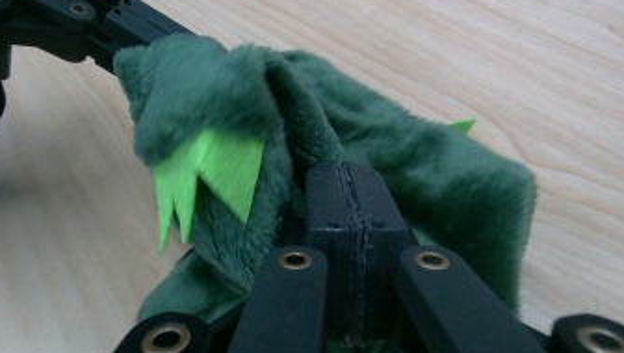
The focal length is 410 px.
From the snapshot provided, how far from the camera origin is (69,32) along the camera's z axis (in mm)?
127

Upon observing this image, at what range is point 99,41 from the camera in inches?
5.28

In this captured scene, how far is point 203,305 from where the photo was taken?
0.390 ft

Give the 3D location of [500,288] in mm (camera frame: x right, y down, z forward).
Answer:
(46, 27, 100)

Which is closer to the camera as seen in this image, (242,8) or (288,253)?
(288,253)

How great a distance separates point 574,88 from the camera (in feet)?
0.688

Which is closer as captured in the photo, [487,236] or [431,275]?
[431,275]

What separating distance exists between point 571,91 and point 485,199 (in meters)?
0.151

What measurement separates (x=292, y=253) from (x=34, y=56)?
369 millimetres

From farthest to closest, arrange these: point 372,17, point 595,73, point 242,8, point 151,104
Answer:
1. point 242,8
2. point 372,17
3. point 595,73
4. point 151,104

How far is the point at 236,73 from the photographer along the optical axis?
89 millimetres

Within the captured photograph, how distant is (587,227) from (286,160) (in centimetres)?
13.7

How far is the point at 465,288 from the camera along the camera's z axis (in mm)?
64

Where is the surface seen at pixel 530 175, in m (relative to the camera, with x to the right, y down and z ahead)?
(0.055, 0.000, 0.102)

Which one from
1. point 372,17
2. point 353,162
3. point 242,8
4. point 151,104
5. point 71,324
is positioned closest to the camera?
point 151,104

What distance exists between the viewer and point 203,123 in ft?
0.296

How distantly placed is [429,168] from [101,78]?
274 millimetres

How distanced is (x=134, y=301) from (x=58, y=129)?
6.08 inches

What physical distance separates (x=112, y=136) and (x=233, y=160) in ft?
0.654

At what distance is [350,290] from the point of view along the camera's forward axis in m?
0.080

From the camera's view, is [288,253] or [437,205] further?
[437,205]

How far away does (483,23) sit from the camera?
25.1 cm

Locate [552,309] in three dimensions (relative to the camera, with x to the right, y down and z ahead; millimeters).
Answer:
(90, 50, 153)
